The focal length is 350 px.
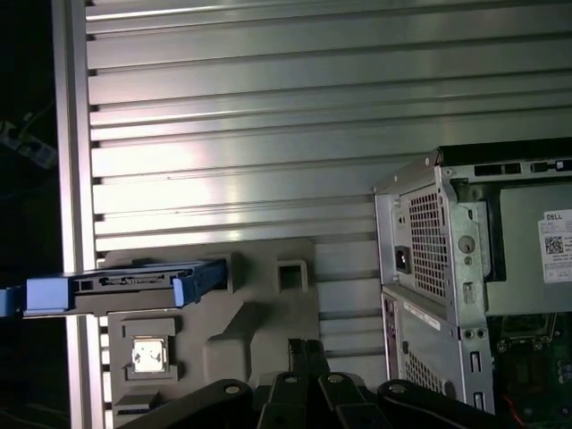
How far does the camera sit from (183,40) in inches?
15.06

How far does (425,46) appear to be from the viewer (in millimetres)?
378

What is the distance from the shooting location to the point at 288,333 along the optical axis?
1.187 ft

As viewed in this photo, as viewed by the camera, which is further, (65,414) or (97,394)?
(65,414)

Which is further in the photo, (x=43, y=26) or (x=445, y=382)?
(x=43, y=26)

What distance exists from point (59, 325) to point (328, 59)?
1.282 metres

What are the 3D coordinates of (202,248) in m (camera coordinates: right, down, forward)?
(-0.088, 0.030, 0.370)

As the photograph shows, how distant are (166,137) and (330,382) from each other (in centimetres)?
33.4

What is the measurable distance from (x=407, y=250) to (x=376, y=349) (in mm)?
121

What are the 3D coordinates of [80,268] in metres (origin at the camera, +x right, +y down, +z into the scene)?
(-0.221, 0.053, 0.377)

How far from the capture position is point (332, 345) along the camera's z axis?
0.366m

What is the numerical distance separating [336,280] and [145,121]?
0.872ft

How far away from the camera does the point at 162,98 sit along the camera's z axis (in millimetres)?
380

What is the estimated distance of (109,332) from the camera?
1.191ft

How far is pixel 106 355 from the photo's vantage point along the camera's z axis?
14.54 inches

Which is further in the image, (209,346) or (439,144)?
(439,144)

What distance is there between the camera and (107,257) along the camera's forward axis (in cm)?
36.7
